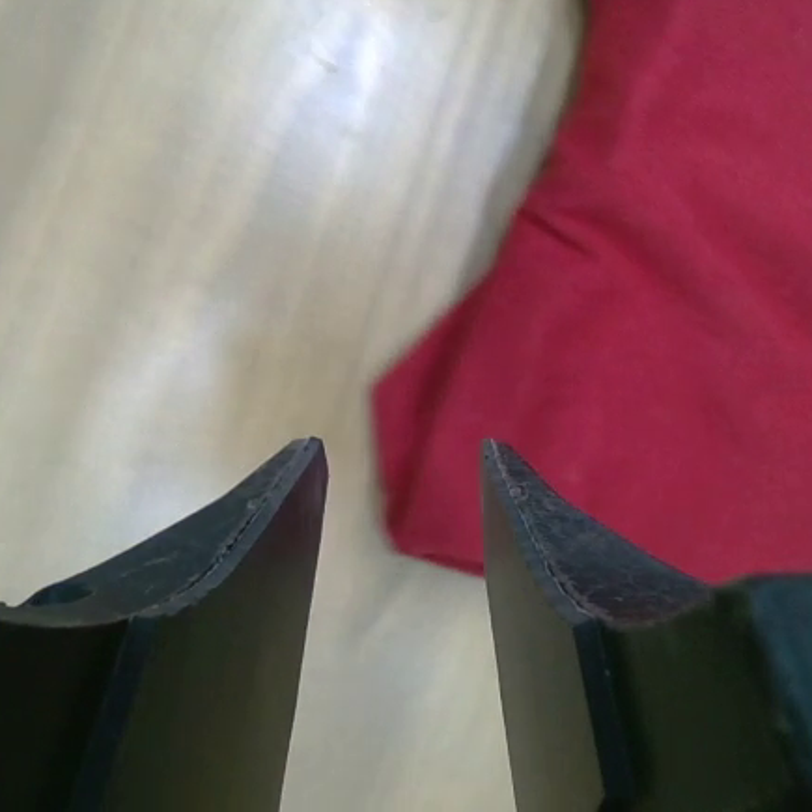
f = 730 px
Projected onto the approach axis, the distance from the fingertips to the red cloth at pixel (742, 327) comes to 7.1 centimetres.
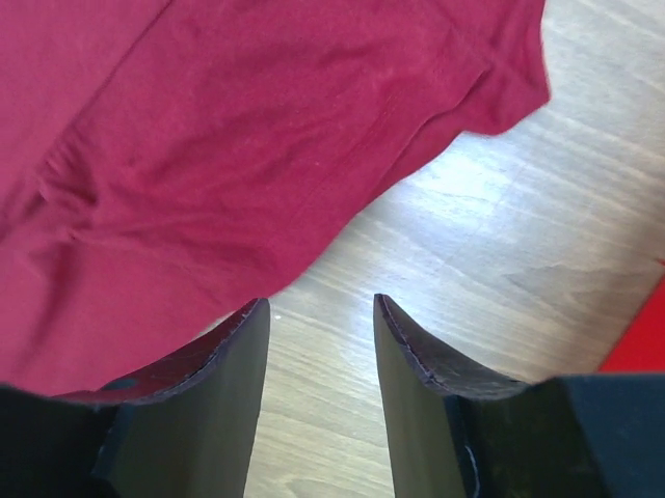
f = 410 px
Projected onto the approach axis, the distance from the fingertips to the red cloth at pixel (192, 144) comes to 11.0 centimetres.
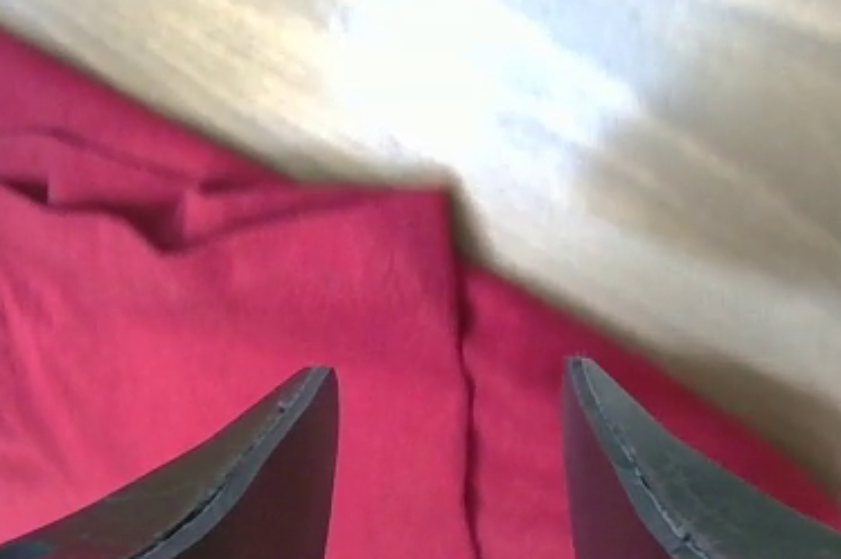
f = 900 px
Projected onto the approach axis, the distance from the fingertips to the red cloth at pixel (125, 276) comes to 7.4 centimetres.
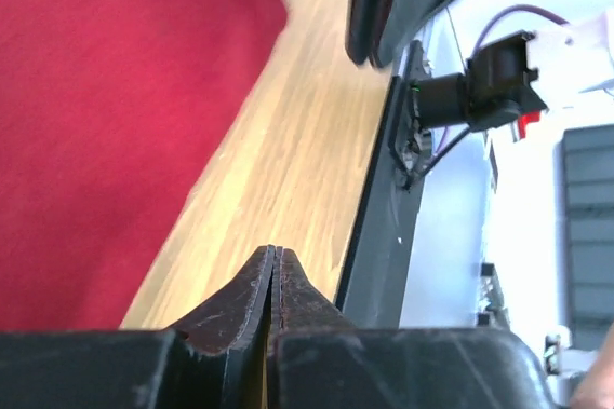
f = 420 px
Projected onto the approach axis, the distance from the fingertips to the red cloth at pixel (102, 63) comes to 8.7 centimetres.
